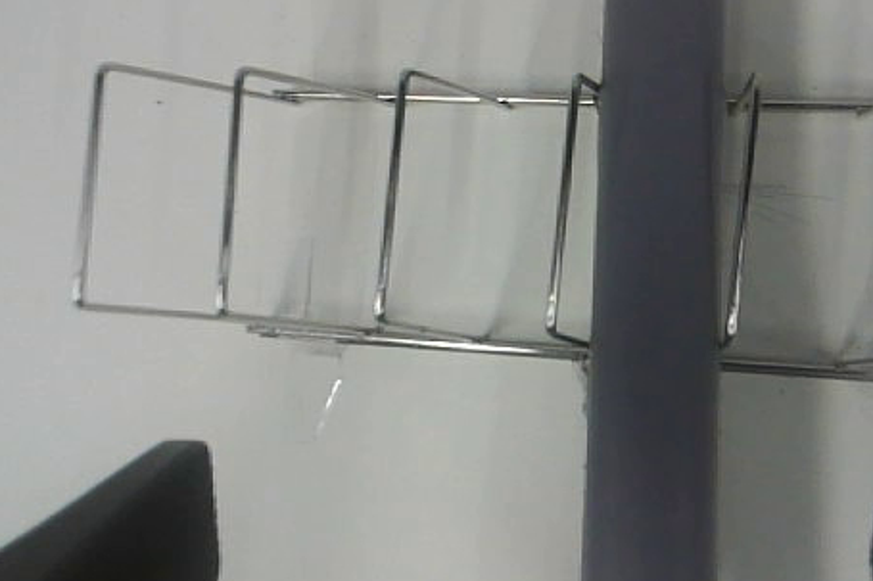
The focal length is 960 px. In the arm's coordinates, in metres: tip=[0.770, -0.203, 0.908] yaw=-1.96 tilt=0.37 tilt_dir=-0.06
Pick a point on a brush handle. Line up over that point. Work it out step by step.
Brush handle: pixel (653, 307)
Where the gripper would land: (600, 342)
Offset right in the image: about 0.016 m
Offset up in the image: about 0.017 m
Image right, in the arm's axes = (cos(yaw), sin(yaw)) = (cos(-1.96), sin(-1.96)) = (-0.379, -0.925)
Image up, in the arm's axes = (-sin(yaw), cos(yaw)) = (0.925, -0.379)
Move = offset right * image right + offset up * image up = 0.016 * (-0.379, -0.925) + 0.017 * (0.925, -0.379) = (0.010, -0.021) m
Goal = tip + move = (0.770, -0.203) + (0.010, -0.021) = (0.780, -0.224) m
Distance to move = sqrt(0.010^2 + (-0.021)^2) = 0.023 m
Already lined up (within 0.02 m)? 0.023 >= 0.02, so no
